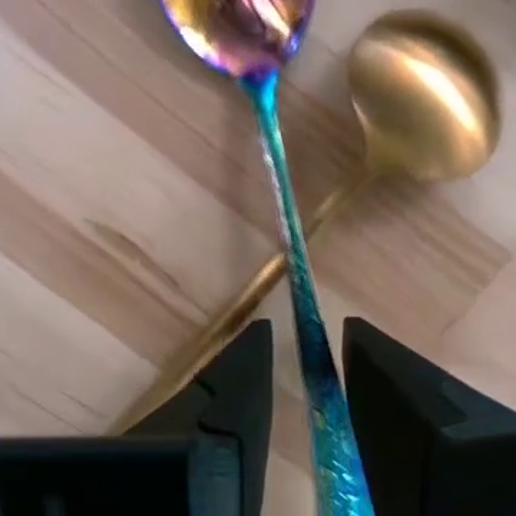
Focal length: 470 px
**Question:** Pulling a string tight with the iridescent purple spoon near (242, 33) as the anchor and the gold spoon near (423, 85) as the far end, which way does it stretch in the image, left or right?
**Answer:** right

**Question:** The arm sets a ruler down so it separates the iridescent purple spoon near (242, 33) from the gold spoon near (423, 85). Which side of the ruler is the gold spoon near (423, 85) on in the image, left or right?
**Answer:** right

